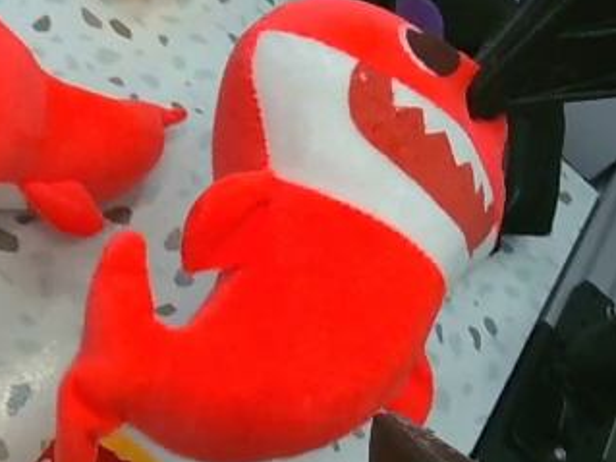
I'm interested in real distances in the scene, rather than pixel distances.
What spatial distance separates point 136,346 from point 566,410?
0.447 meters

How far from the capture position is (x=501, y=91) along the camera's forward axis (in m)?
0.281

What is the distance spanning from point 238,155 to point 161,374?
0.084m

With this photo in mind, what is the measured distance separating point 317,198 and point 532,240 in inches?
18.97

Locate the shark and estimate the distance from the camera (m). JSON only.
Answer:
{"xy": [331, 256], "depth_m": 0.231}

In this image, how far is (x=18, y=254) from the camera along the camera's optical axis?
1.373 ft

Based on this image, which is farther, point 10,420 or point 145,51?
point 145,51

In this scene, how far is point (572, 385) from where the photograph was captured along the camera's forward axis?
0.570 meters

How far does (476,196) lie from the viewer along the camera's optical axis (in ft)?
0.884

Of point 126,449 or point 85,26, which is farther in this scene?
point 85,26

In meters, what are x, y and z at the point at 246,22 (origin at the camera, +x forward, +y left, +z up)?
(0.644, 0.054, 0.173)

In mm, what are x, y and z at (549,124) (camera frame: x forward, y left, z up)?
(637, -189, 82)

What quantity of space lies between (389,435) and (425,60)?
0.165 metres

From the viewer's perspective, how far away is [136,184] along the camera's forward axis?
0.460m

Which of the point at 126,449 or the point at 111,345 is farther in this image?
the point at 126,449

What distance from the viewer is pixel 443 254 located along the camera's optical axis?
25.0 cm

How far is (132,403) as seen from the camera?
20.1 cm

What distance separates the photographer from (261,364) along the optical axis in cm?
21.2
